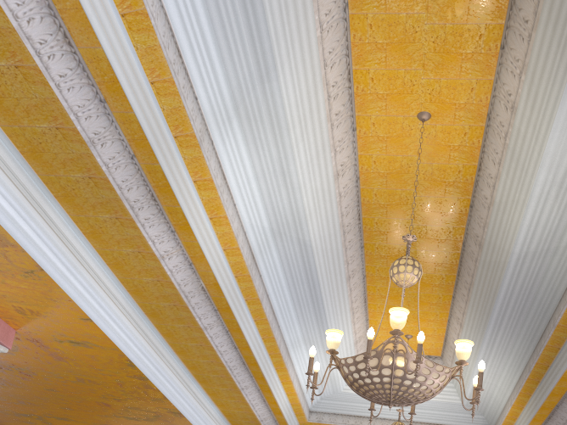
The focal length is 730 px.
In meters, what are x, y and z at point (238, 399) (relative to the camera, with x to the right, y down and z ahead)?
(-0.50, 2.07, 8.05)

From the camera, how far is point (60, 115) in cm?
396

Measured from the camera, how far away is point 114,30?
12.3 feet

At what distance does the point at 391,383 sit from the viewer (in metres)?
4.17

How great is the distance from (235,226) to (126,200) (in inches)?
40.8

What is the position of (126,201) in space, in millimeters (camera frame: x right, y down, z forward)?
(-963, -60, 4619)

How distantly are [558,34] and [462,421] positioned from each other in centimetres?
634

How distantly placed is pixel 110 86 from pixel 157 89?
13.2 inches

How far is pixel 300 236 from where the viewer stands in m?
6.01

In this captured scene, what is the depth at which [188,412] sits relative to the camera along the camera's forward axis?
22.4 feet

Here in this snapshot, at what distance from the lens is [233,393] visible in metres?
7.85

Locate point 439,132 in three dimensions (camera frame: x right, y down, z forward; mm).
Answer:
(1090, -524, 5502)

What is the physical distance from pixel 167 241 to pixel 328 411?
17.7 feet

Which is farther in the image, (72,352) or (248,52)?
(72,352)

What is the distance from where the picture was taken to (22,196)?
12.8 ft

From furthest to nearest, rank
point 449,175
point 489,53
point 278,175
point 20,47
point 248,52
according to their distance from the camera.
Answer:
point 449,175
point 278,175
point 489,53
point 248,52
point 20,47

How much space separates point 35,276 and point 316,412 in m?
6.13

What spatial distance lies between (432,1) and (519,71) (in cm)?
65

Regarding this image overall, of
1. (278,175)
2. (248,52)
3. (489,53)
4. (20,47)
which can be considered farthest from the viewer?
(278,175)

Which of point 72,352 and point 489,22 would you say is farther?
point 72,352

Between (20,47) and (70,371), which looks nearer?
(20,47)

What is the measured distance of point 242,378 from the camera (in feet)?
24.5

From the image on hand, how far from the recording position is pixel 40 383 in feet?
21.5
